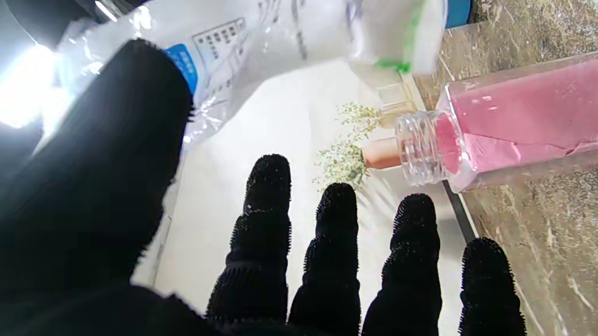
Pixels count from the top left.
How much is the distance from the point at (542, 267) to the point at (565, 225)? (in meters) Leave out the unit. 0.075
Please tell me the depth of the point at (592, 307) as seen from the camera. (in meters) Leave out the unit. 0.253
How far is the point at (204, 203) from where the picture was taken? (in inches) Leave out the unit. 30.3
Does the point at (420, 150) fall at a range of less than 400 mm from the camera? yes
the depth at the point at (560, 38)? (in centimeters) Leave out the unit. 22.4
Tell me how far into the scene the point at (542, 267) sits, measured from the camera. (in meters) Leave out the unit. 0.318
